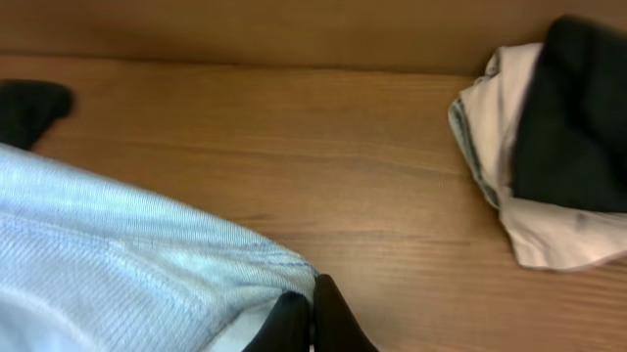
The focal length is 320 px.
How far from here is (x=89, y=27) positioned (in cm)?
51.1

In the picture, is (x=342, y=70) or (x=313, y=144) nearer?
(x=313, y=144)

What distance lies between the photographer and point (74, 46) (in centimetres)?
56.8

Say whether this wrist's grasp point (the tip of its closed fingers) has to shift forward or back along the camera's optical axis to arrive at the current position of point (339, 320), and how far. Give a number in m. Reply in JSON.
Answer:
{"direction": "back", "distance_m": 0.031}

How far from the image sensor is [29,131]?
0.535 metres

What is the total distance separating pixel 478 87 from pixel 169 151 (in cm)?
45.1

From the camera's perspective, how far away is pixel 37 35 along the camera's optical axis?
0.554m

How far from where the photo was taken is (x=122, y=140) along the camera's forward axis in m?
0.520

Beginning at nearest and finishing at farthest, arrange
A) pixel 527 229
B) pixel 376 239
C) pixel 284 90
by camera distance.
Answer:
1. pixel 527 229
2. pixel 376 239
3. pixel 284 90

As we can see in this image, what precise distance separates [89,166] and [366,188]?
17.35 inches

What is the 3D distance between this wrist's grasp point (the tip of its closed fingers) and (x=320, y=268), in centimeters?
31.9

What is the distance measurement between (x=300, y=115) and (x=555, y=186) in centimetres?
33.3

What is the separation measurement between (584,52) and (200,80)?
0.518m

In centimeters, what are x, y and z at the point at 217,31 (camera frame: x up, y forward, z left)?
(21.6, 47.6, 14.0)

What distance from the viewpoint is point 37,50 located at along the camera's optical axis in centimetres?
60.1

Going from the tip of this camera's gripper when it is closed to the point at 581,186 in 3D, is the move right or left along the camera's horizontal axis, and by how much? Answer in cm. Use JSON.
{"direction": "right", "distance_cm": 24.0}

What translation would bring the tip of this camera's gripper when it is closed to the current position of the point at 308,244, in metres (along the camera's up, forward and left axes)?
(-0.057, 0.321, 0.003)

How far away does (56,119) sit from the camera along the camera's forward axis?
1.822 ft

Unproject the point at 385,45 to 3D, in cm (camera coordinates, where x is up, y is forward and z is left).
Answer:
(18.7, 45.9, -10.8)

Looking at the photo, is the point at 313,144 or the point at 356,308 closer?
the point at 356,308

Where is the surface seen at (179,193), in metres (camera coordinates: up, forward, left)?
(-0.027, 0.469, 0.194)

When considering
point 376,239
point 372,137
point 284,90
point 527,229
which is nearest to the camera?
point 527,229

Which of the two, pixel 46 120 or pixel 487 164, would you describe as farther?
pixel 46 120

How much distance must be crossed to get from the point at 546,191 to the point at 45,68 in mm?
826

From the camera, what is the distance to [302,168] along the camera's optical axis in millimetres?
459

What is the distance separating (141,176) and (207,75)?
0.203 metres

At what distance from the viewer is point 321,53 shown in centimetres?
49.2
